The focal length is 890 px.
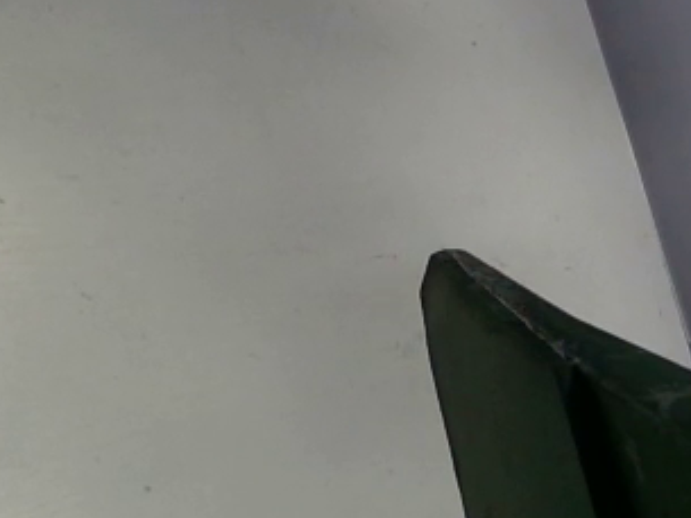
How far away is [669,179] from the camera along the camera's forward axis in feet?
2.752

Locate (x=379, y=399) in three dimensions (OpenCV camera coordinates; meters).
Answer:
(0.017, 0.076, 0.503)

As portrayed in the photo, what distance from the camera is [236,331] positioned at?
44.0 centimetres

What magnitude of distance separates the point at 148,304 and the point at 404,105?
243 millimetres

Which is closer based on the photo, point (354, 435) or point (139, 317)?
point (139, 317)

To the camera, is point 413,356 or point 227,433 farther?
point 413,356

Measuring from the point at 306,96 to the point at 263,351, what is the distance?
153 millimetres

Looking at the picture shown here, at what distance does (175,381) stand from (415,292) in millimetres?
183

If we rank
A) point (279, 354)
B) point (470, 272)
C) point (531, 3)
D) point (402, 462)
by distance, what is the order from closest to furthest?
point (470, 272) → point (279, 354) → point (402, 462) → point (531, 3)

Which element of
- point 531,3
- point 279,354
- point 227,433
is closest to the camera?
point 227,433

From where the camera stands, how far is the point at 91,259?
387 millimetres

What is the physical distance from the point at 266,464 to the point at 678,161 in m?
0.547

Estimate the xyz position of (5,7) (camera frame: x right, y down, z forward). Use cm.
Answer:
(-15.3, -11.3, 37.6)

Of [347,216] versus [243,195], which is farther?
[347,216]

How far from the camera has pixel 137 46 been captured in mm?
428

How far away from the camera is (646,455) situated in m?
0.080

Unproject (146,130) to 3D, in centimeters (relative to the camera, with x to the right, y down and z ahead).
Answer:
(-9.7, -6.2, 42.2)

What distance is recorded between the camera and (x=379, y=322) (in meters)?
0.515

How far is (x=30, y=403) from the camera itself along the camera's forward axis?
1.162ft

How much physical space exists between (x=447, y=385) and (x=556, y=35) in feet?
2.124

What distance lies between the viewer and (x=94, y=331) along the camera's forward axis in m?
0.381

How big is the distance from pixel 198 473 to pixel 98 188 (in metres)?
0.137

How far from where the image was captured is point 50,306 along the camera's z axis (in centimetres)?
36.8
